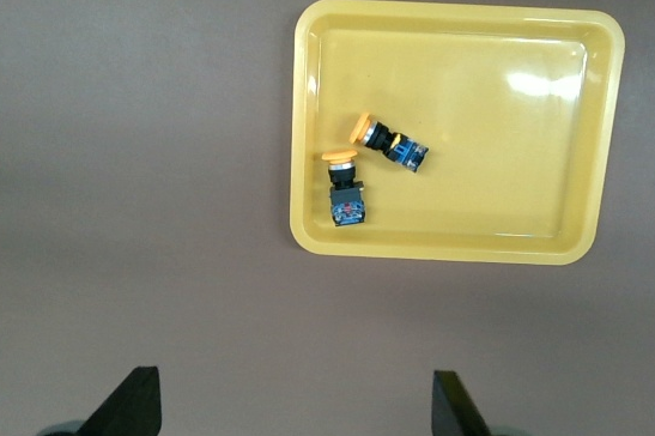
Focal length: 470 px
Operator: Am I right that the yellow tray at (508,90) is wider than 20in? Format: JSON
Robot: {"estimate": false}
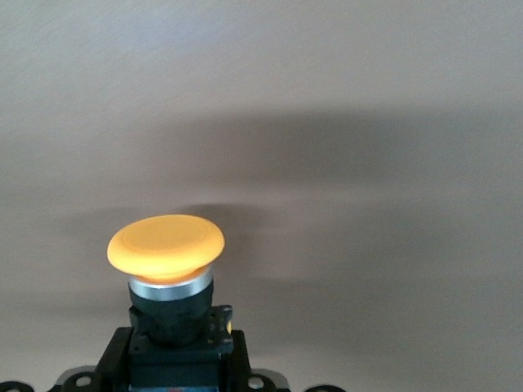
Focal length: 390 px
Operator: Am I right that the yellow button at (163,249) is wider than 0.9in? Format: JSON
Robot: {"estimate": true}
